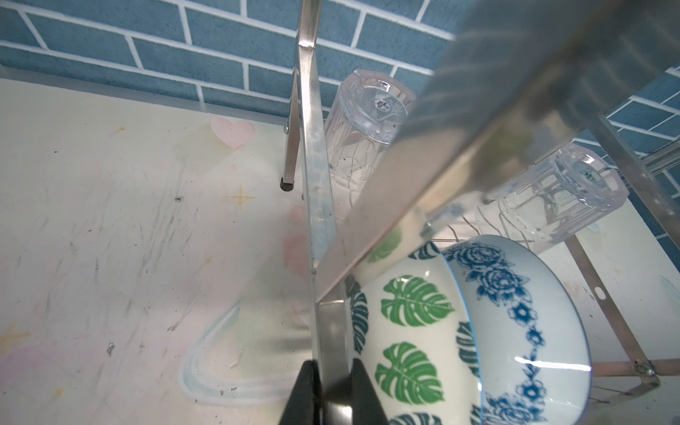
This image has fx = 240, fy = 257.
Distance the end effector must still advance to come level with the blue-patterned bowl @ column 532, row 344, in mm? Return JSON. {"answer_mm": 20}
The blue-patterned bowl @ column 532, row 344, left of the hand or right of it? Return JSON. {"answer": "right"}
